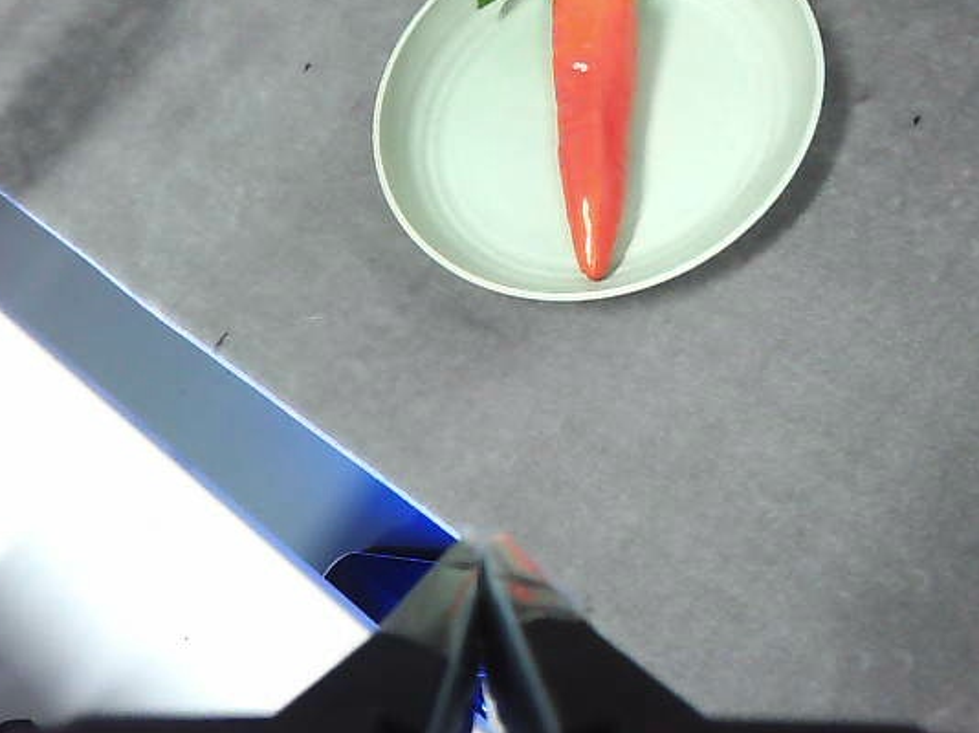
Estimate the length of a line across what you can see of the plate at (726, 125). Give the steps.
Physical size ≈ 19.4 cm
Edges: (373, 131), (814, 131)
Apparent size = 814 - 373 = 441 px
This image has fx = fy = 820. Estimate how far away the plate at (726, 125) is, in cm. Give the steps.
Depth = focal length * physical size / apparent size = 820 * 19.4 / 441 = 36.1 cm
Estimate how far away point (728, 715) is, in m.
0.301
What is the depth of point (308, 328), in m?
0.395
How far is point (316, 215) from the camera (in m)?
0.413
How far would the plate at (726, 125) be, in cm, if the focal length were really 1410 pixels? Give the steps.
Depth = focal length * physical size / apparent size = 1410 * 19.4 / 441 = 62.0 cm
